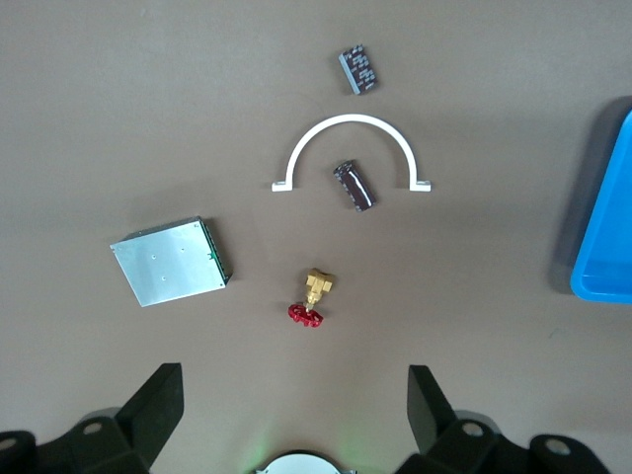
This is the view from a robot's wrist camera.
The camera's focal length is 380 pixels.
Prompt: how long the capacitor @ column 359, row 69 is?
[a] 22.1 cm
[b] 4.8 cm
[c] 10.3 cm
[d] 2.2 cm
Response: b

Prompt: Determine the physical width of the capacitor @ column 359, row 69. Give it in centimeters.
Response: 2.9 cm

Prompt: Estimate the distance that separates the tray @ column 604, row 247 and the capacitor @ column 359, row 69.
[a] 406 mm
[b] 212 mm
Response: a

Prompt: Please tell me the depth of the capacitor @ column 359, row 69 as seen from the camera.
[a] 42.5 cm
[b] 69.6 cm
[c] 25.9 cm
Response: a

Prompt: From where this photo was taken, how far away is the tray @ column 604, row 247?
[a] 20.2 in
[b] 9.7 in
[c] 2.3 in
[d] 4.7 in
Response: a

